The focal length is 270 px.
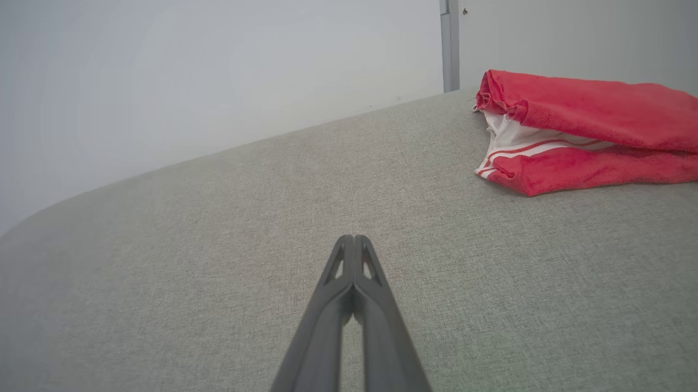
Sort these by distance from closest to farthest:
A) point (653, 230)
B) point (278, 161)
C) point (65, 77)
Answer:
point (653, 230) < point (278, 161) < point (65, 77)

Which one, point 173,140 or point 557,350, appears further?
point 173,140

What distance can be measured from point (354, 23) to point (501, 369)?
0.596 m

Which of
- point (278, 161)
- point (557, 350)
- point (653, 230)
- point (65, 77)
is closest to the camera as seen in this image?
point (557, 350)

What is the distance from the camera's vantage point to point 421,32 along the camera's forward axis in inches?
21.94

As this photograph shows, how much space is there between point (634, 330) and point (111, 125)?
875 millimetres

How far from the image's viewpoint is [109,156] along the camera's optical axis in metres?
0.650

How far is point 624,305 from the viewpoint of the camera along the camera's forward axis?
5.77 inches

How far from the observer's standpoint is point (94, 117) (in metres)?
0.596

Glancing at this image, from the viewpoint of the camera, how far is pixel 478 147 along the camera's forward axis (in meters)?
0.282

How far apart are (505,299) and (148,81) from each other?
28.60 inches

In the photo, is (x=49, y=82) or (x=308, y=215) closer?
(x=308, y=215)

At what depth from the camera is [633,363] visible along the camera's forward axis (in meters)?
0.127

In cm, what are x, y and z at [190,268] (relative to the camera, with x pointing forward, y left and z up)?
(24.4, 14.3, -6.5)

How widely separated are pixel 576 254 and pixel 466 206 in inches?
3.05

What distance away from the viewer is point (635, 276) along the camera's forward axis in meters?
0.158

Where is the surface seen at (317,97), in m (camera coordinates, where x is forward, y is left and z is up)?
(0.613, 0.070, 0.222)

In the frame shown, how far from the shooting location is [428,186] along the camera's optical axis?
0.250 meters

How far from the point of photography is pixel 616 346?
0.440ft

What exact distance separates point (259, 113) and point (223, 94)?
0.279 feet

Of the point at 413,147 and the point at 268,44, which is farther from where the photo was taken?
the point at 268,44

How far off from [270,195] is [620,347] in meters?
0.288

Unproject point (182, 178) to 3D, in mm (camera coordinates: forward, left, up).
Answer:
(399, 246, 26)
